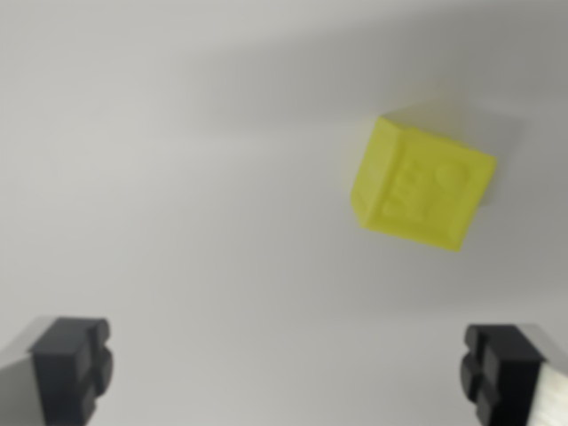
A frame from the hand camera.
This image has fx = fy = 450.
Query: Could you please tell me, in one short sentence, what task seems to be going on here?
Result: A gripper appears to be getting ready to pick something up from a plain surface.
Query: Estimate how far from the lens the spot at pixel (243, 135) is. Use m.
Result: 0.274
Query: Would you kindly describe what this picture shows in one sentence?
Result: A yellow block with raised markings rests on a plain pale surface, with two dark gripper fingers visible at the lower corners.
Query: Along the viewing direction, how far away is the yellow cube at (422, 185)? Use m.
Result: 0.230
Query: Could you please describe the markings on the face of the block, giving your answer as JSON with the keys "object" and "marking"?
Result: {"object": "block", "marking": "raised shapes, including a rounded one, inside a raised border"}
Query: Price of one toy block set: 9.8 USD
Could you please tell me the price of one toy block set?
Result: 9.8 USD
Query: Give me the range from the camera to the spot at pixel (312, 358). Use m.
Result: 0.324
